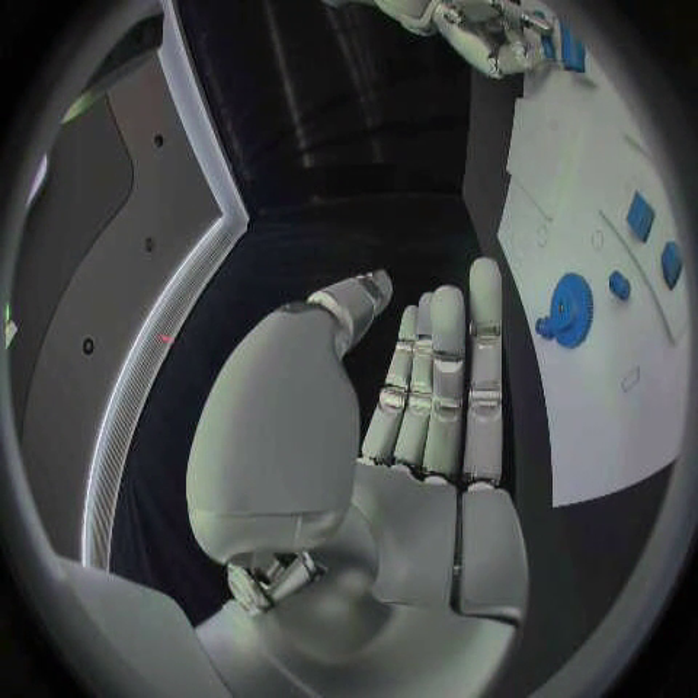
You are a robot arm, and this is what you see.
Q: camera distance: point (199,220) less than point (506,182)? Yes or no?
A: no
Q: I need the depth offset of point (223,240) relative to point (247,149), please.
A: 27.8 centimetres
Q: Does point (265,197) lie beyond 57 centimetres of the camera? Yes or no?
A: yes
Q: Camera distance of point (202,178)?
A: 105.7 centimetres
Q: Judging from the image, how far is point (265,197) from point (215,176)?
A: 52.7 centimetres
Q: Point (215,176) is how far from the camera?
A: 109.4 centimetres
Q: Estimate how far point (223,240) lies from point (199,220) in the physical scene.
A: 26.1 centimetres
